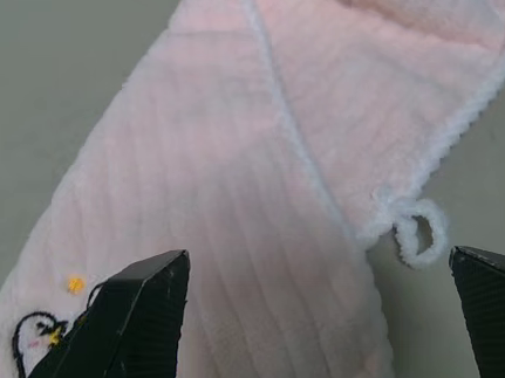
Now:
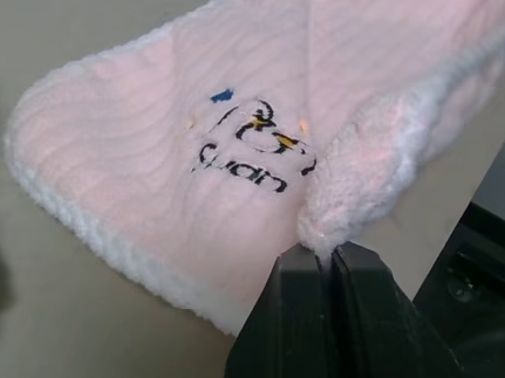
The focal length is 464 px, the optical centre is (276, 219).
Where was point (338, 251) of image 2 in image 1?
on the gripper
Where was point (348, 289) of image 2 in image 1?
on the gripper
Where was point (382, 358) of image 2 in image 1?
on the gripper
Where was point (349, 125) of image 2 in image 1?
moved
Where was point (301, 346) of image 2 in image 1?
on the gripper
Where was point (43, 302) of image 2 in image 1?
out of view
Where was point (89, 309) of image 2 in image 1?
out of view
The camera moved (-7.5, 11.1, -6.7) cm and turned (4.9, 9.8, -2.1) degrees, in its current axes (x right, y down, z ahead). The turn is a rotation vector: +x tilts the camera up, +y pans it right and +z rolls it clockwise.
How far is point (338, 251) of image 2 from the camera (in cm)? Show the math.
In image 1: it moves with the camera, so can't triangulate
Depth ≈ 8.4 cm
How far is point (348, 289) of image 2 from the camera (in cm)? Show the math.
In image 1: it moves with the camera, so can't triangulate
Depth ≈ 7.4 cm
